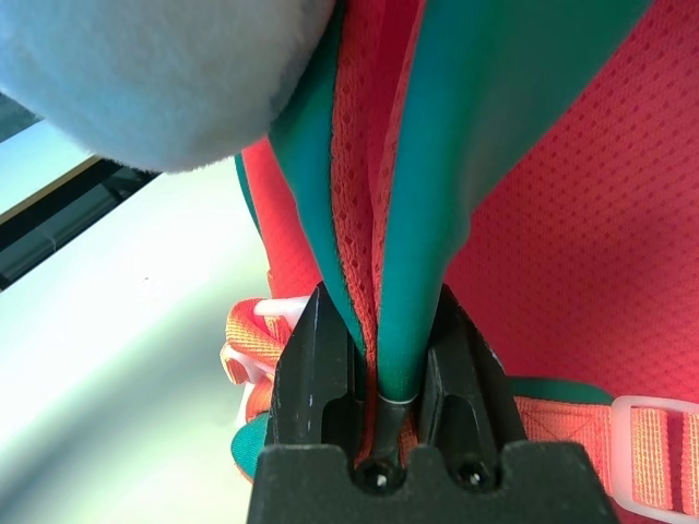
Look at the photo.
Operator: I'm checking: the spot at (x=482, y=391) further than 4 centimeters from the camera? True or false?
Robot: true
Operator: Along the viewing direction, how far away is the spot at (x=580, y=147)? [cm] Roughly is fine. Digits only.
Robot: 11
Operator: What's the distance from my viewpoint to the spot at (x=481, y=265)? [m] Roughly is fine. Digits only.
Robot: 0.14
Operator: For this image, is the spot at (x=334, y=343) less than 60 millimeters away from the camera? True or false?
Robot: false
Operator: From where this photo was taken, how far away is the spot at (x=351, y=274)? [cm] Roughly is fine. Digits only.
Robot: 8
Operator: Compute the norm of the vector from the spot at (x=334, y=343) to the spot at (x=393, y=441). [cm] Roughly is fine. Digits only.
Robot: 3
